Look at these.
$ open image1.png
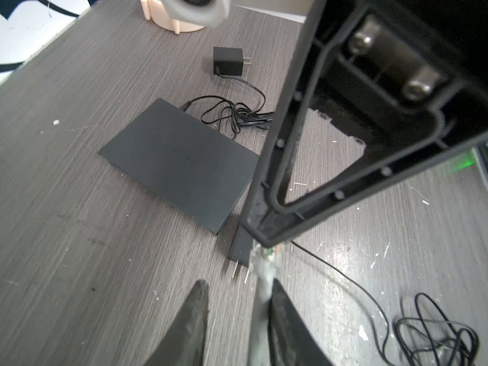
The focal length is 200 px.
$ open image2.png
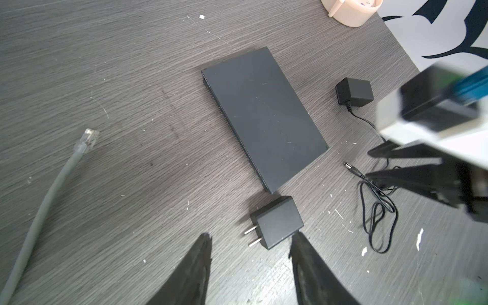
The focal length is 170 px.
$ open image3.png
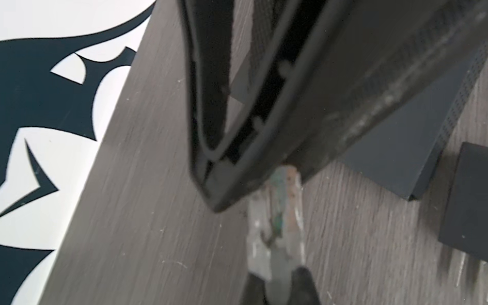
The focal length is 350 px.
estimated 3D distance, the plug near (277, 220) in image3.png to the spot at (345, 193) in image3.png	16.1 cm.
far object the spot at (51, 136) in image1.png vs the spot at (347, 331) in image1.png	The spot at (51, 136) in image1.png.
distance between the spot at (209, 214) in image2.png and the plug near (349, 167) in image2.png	21.2 cm.
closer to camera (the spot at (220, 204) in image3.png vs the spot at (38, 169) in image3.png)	The spot at (220, 204) in image3.png.
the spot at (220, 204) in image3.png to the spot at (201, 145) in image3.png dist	1.4 cm.
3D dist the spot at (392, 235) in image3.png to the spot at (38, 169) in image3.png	39.2 cm.
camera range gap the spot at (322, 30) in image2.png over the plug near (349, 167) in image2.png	6.4 cm.
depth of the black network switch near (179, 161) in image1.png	23.2 cm.
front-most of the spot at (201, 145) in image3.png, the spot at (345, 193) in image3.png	The spot at (201, 145) in image3.png.
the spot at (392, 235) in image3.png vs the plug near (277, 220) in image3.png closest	The plug near (277, 220) in image3.png.
